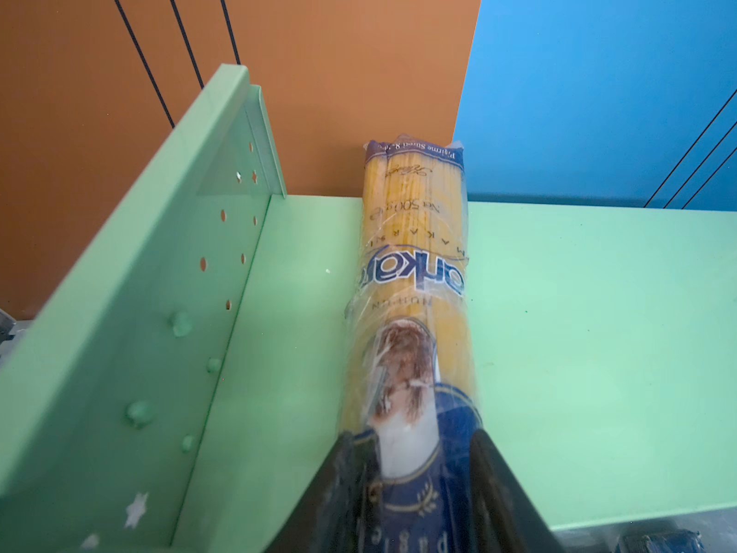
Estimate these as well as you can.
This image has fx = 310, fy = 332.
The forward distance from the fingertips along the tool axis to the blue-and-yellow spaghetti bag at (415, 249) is 0.09m.
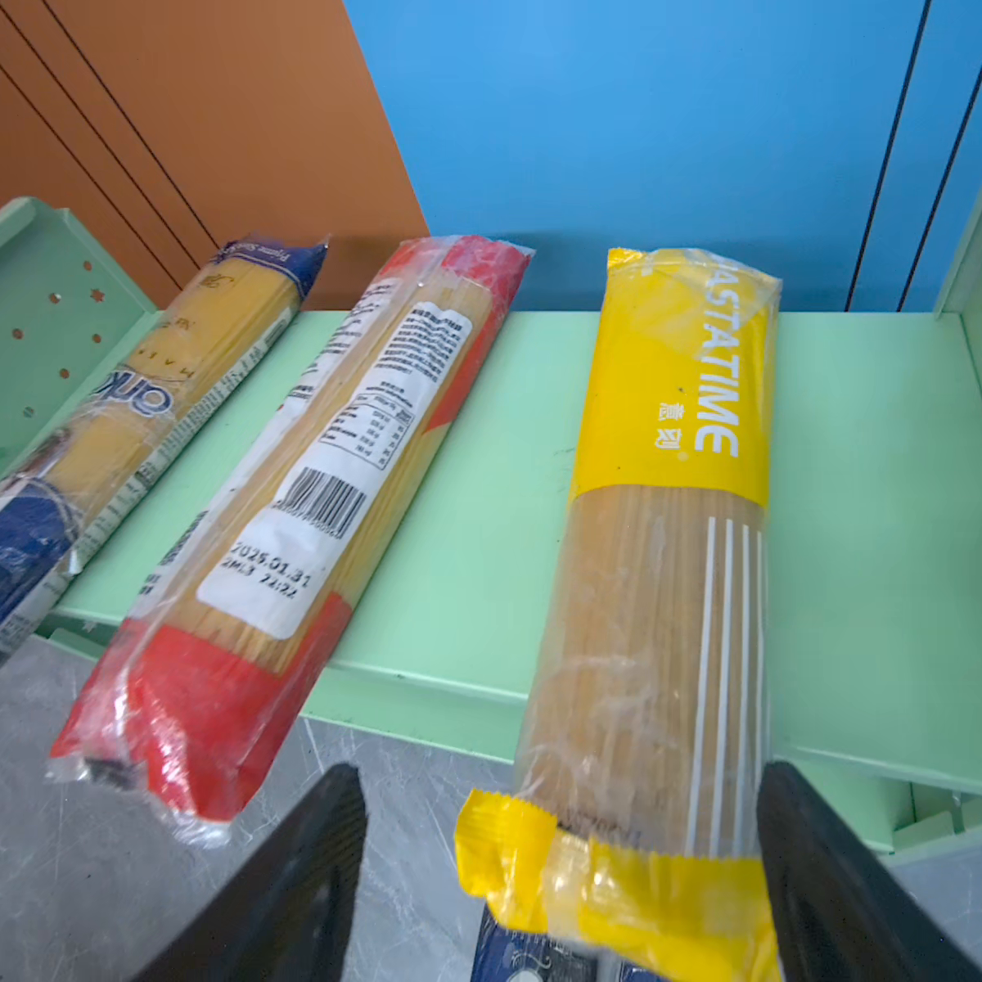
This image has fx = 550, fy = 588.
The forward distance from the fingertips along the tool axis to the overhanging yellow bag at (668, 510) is 0.10m.
